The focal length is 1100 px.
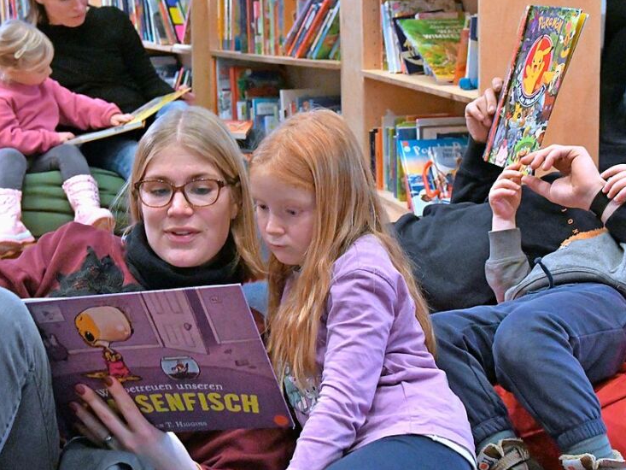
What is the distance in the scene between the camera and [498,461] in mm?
1735

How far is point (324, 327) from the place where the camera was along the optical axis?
1.52 m

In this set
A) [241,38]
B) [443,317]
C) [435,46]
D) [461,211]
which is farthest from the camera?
[241,38]

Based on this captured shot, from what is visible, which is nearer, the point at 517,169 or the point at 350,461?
the point at 350,461

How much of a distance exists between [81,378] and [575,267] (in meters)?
0.92

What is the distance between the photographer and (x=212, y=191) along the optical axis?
1.66m

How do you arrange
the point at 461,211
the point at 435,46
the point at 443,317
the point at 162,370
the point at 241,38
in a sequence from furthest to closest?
1. the point at 241,38
2. the point at 435,46
3. the point at 461,211
4. the point at 443,317
5. the point at 162,370

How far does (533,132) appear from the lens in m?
2.20

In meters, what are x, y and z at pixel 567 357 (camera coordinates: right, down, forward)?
(0.40, 0.19, 1.71)

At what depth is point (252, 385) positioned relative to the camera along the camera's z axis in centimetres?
142

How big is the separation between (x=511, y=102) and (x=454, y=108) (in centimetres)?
147

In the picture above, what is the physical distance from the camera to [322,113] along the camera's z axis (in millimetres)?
1597

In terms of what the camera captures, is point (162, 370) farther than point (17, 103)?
No

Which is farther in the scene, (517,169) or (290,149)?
(517,169)

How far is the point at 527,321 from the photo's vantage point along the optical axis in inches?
68.8

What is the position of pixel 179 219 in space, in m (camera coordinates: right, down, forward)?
(-0.20, -0.02, 1.65)

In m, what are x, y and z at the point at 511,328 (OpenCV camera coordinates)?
(0.32, 0.15, 1.75)

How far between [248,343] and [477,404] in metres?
0.56

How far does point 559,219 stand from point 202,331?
41.4 inches

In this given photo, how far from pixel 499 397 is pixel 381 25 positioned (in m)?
2.10

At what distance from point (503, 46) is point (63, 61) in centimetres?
195

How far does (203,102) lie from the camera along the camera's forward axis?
4950mm

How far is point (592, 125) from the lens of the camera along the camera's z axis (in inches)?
114
